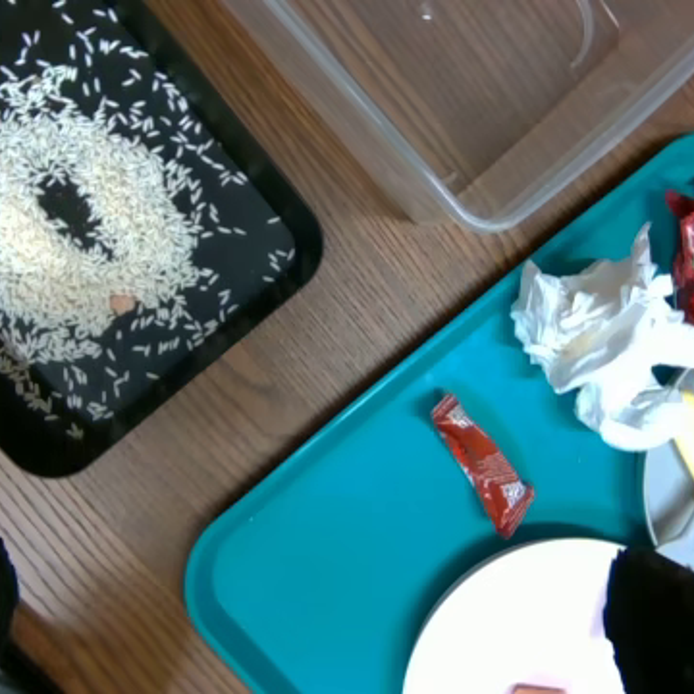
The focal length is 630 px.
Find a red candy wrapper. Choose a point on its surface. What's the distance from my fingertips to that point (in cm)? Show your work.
Where the fingertips would meet: pixel (305, 570), depth: about 9.5 cm
Red candy wrapper: pixel (506, 494), depth: about 34.8 cm
Ahead = object depth - fingertip depth = 34.8 - 9.5 = 25.3 cm
Right of the fingertips: about 10.9 cm
Down from the fingertips: about 4.7 cm
Total distance = sqrt(ahead^2 + right^2 + down^2) = sqrt(25.3^2 + 10.9^2 + 4.7^2) = 27.9 cm
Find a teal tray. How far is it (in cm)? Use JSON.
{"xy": [330, 560], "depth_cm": 35.8}
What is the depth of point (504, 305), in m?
0.349
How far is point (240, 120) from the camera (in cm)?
32.8
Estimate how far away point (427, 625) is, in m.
0.353
